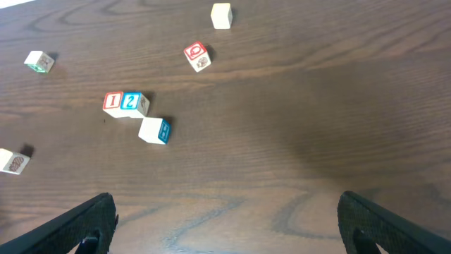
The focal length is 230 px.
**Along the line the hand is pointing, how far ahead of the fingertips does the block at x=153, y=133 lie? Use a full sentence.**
Along where the gripper points, the separation between its tips and the block at x=153, y=133 is 21.3 cm.

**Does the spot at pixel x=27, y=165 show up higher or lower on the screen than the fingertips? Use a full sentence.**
The spot at pixel x=27, y=165 is higher in the image.

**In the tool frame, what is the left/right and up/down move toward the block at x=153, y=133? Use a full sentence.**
Aligning the claw with the block at x=153, y=133 in the gripper's frame takes 9.8 cm to the left and 7.1 cm down.

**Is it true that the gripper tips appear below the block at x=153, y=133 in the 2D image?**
Yes.

